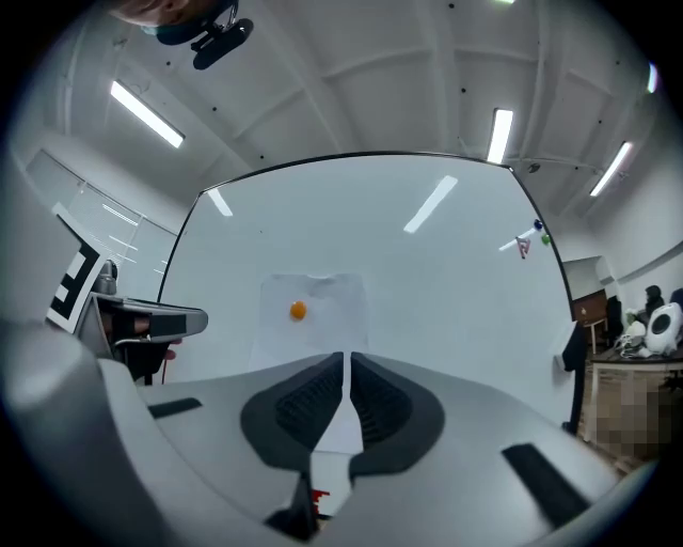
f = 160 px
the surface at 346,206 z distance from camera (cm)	35.6
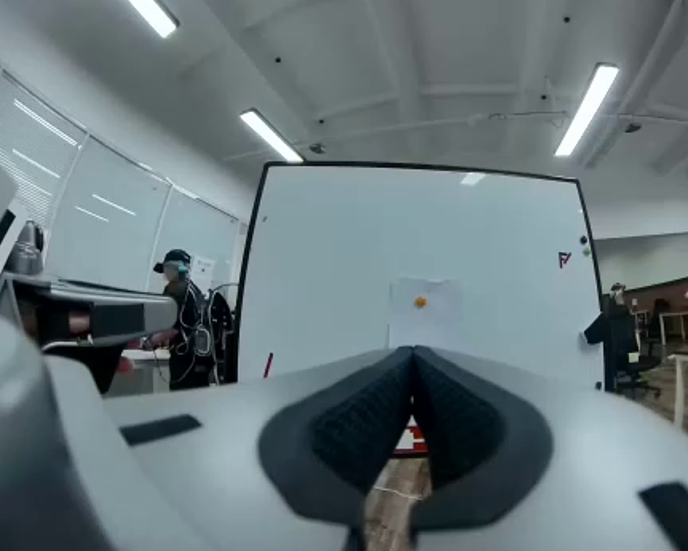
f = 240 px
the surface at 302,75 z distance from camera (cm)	255.4
